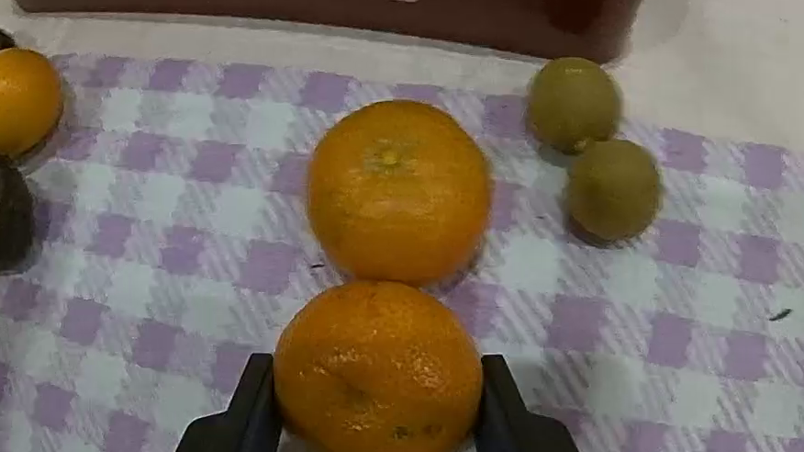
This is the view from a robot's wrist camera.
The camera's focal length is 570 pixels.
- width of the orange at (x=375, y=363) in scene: 0.040m.
